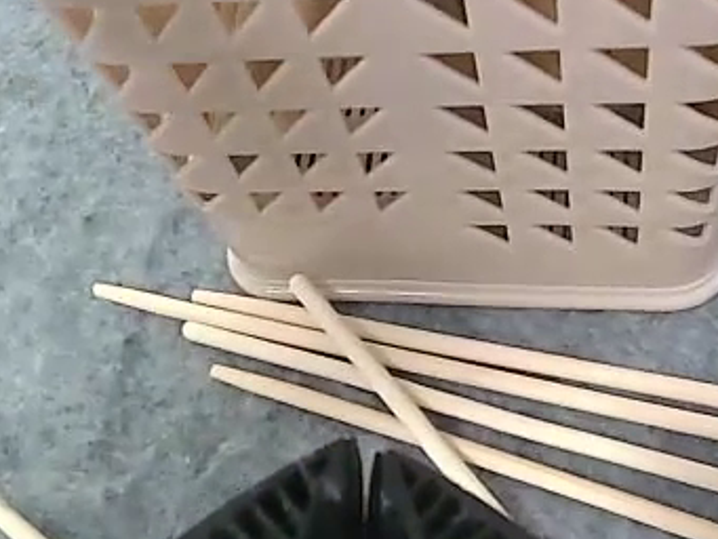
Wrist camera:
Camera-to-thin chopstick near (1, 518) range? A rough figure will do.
The thin chopstick near (1, 518) sits about 26 cm away.
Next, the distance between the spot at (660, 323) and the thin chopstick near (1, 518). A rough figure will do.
My estimate is 18 cm.
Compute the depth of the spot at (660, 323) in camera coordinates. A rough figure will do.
About 24 cm.
